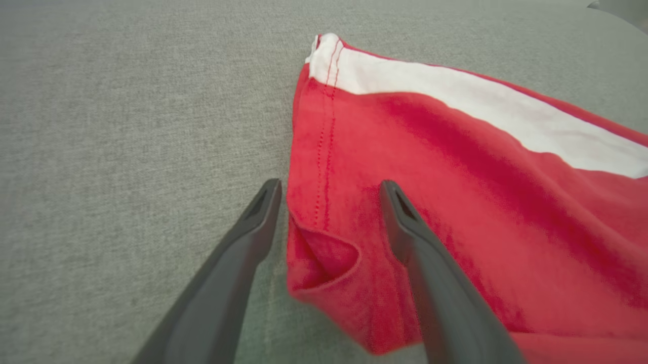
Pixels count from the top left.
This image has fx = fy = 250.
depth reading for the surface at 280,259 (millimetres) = 105
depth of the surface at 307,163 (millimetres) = 115
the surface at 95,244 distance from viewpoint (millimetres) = 96
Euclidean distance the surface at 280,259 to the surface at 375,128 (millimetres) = 80
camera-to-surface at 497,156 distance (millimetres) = 120
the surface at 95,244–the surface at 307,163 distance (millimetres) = 93
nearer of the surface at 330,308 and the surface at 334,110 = surface at 330,308
